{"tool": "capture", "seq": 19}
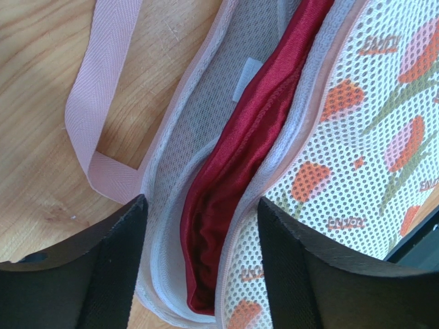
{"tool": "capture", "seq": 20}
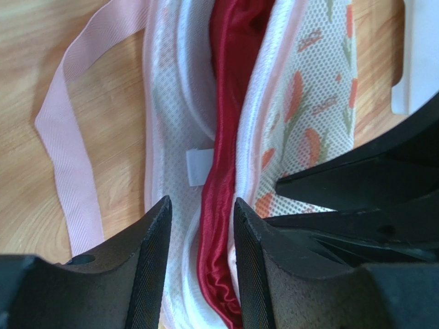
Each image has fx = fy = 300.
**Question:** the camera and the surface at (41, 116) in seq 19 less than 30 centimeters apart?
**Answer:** Yes.

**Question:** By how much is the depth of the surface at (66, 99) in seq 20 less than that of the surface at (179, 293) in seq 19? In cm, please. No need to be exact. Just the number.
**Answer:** 2

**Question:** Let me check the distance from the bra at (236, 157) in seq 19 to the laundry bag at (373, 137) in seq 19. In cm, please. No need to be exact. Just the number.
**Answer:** 6

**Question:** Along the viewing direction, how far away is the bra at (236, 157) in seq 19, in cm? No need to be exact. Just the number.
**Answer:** 14

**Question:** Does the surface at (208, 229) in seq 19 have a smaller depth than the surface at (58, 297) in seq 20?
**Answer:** No.

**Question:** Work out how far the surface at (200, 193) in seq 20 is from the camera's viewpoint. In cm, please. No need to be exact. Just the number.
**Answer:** 19

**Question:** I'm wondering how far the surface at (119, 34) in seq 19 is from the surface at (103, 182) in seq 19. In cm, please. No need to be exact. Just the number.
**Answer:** 8

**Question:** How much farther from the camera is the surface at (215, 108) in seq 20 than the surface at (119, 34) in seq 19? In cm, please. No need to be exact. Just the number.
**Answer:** 5

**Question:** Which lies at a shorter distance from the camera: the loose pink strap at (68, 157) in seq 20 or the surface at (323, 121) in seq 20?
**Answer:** loose pink strap at (68, 157) in seq 20

